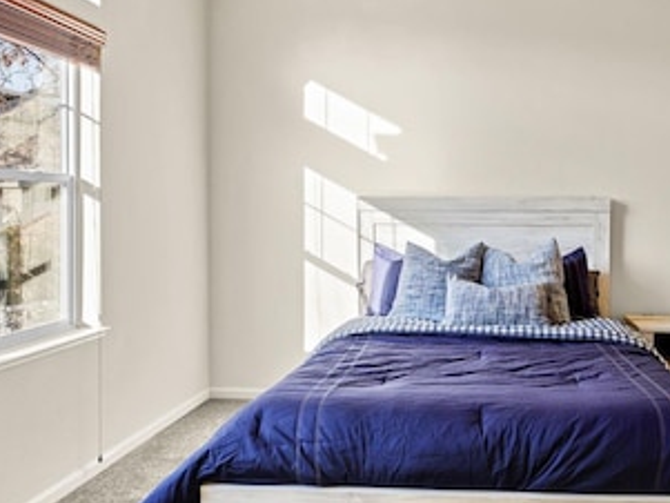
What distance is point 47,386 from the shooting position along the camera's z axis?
288 centimetres

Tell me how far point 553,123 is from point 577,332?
5.18ft

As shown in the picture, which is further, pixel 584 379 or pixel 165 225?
pixel 165 225

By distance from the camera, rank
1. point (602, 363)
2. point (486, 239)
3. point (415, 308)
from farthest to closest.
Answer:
point (486, 239)
point (415, 308)
point (602, 363)

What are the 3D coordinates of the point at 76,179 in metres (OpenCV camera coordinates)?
(-1.14, -0.34, 3.14)

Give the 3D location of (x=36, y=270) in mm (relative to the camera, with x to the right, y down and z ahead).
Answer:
(-1236, 75, 2991)

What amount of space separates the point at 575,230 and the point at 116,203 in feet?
8.24

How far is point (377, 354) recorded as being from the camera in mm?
2456

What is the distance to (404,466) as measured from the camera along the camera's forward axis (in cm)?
171

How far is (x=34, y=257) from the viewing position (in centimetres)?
298

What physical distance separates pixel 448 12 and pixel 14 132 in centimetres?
242

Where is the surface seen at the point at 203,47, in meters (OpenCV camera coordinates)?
(-0.79, -1.30, 4.19)

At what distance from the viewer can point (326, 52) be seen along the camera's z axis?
13.2 feet

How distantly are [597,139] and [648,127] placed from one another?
32cm

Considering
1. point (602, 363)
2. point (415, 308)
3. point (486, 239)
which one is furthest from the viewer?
point (486, 239)

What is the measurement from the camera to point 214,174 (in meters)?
4.27

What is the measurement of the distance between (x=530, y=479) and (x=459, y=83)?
9.01 feet

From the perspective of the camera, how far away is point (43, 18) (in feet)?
8.97

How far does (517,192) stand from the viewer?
375 centimetres

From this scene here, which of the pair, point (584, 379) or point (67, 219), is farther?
point (67, 219)

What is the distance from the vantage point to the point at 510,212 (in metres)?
3.69

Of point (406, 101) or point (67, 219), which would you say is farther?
point (406, 101)

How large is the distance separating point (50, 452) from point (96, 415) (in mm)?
308
